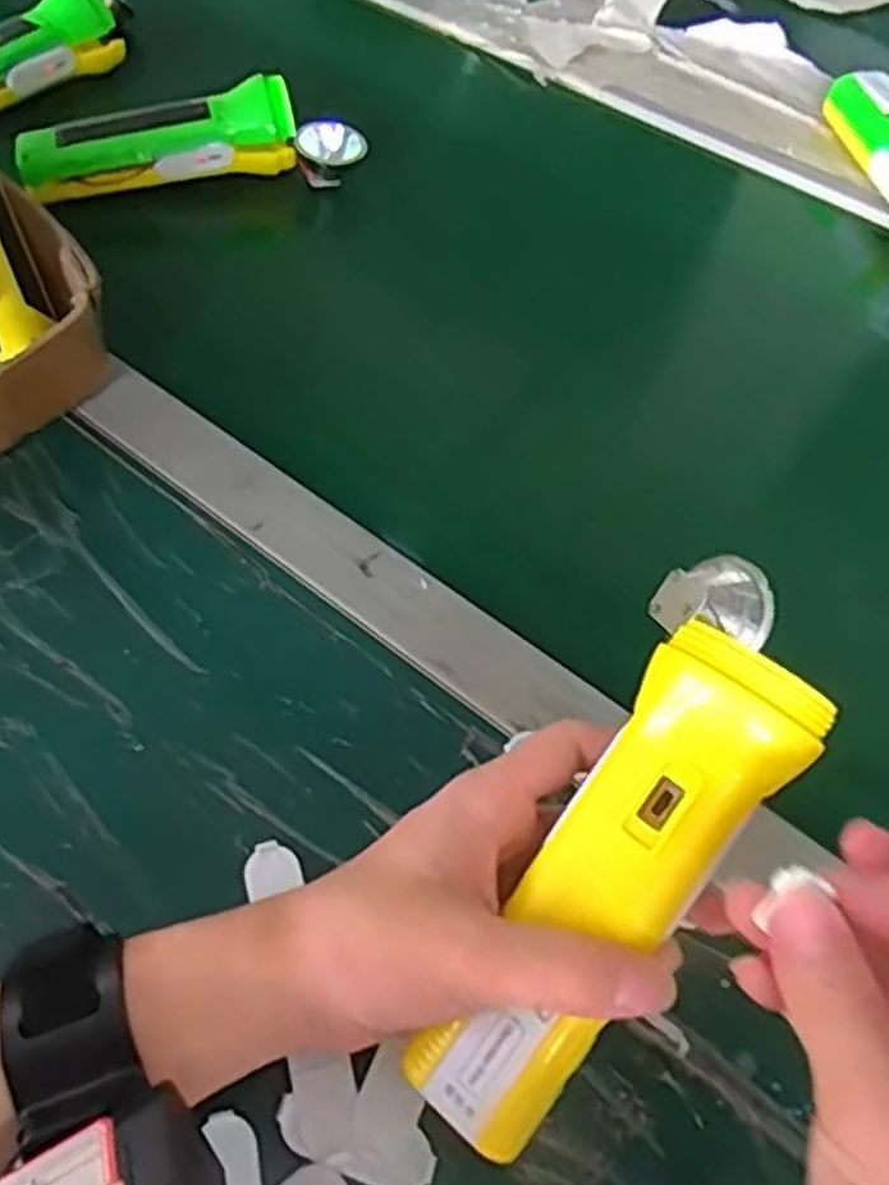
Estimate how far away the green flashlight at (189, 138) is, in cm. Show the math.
Edges: (13, 153), (356, 129)
Physical size ≈ 21.1 cm
Apparent size = sqrt((356 - 13)^2 + (153 - 129)^2) = 344 px
Focal length ≈ 930 px
Distance from the camera = focal length * physical size / apparent size = 930 * 21.1 / 344 = 57.0 cm
